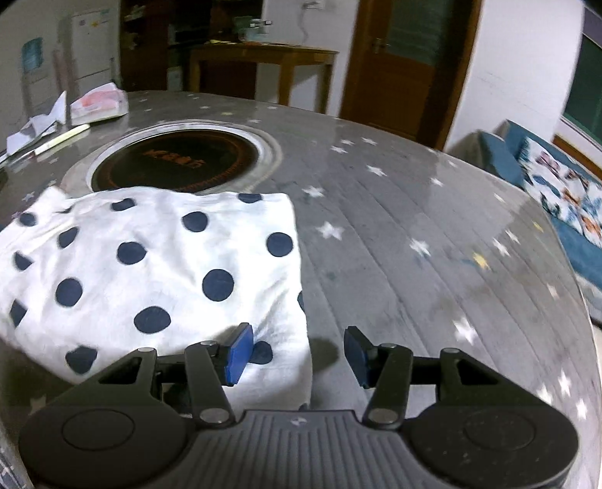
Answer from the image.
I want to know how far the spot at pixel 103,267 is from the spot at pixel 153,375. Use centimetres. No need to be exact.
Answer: 11cm
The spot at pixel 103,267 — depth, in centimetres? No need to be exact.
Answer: 14cm
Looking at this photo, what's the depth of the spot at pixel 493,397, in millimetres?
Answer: 53mm
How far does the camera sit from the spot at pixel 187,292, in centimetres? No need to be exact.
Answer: 15cm
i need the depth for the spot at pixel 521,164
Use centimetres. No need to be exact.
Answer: 140cm
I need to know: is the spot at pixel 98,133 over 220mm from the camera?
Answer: Yes
